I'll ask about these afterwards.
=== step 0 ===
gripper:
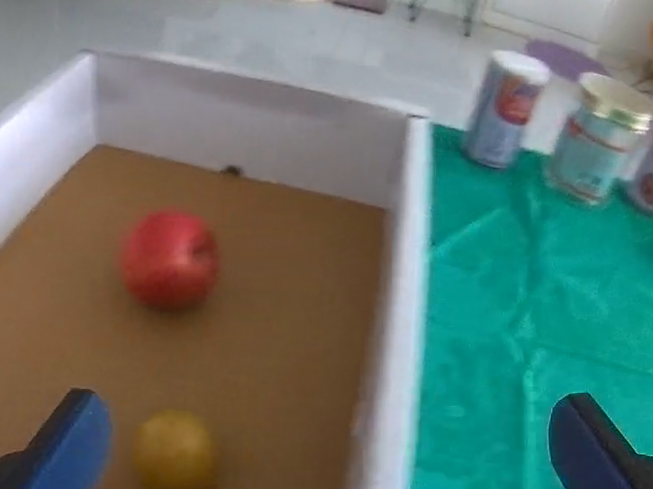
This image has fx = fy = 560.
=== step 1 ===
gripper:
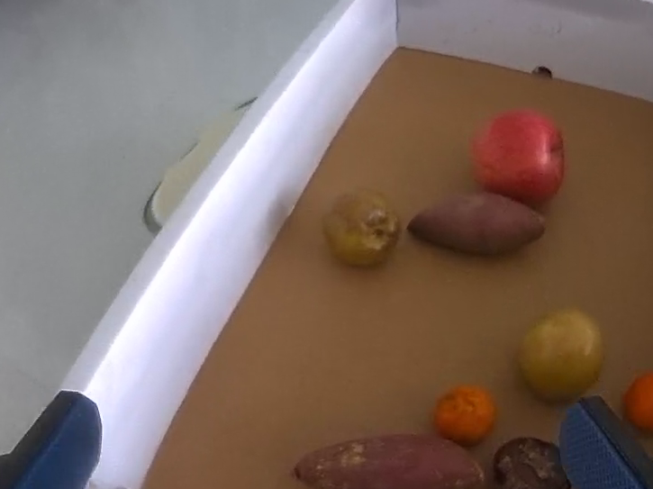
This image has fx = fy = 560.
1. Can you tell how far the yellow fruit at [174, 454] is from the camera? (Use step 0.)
Roughly 255 mm.
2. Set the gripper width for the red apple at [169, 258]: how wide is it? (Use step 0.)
About 66 mm, judging by the image.
